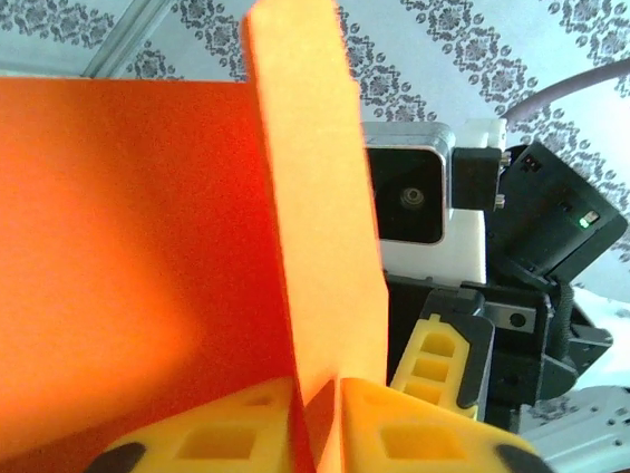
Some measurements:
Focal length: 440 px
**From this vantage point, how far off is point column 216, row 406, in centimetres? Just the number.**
7.6

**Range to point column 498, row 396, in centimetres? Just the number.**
17.5

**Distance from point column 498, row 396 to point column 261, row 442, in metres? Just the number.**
0.141

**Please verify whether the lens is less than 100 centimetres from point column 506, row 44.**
yep

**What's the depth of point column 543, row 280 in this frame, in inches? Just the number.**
9.3

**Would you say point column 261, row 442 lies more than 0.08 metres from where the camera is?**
nope

